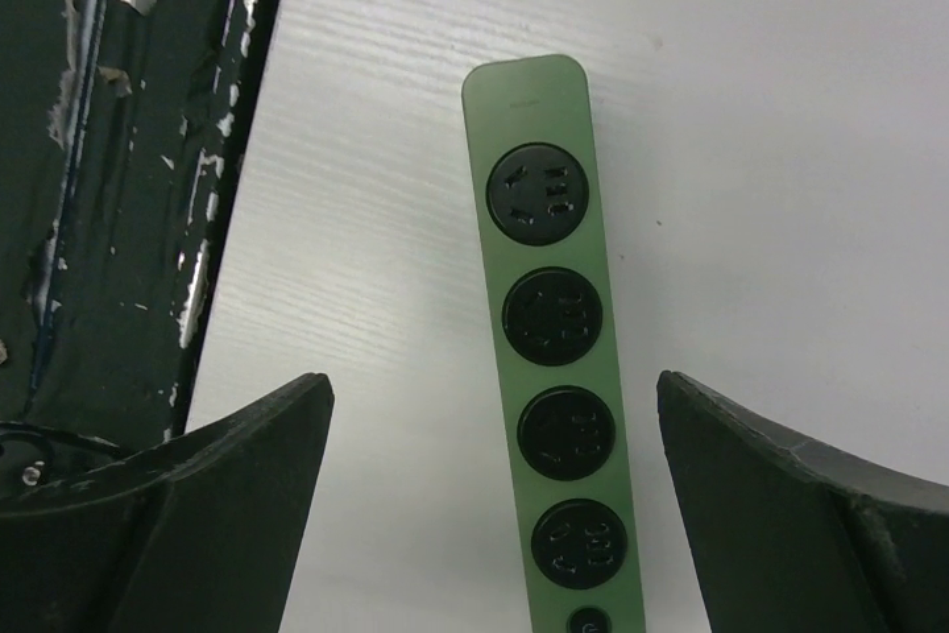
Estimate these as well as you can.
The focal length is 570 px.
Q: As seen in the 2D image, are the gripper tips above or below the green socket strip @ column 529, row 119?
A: In the 2D image, the gripper tips are below the green socket strip @ column 529, row 119.
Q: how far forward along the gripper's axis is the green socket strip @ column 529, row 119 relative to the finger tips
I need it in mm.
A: Close to 101 millimeters.
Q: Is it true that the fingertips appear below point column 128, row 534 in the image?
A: No.
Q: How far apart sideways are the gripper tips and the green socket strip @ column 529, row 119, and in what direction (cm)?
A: 1.3 centimeters to the right, roughly.
